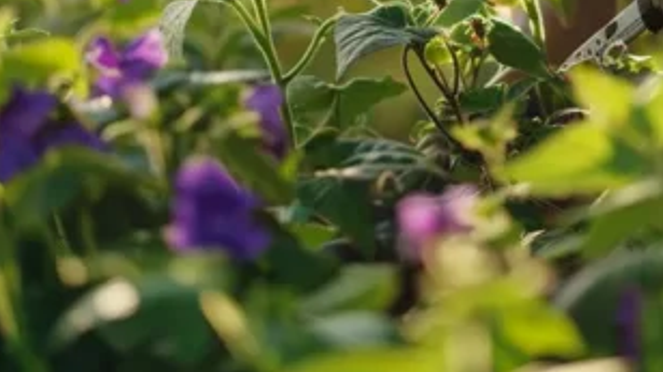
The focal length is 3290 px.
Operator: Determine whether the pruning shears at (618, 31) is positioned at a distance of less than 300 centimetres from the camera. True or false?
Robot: true
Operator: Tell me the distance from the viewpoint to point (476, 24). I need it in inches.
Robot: 87.2 inches
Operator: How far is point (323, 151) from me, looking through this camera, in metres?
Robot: 2.114 metres
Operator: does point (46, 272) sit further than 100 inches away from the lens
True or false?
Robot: false
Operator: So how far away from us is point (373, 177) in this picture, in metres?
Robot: 2.018 metres
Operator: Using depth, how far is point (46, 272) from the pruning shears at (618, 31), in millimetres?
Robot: 604 millimetres
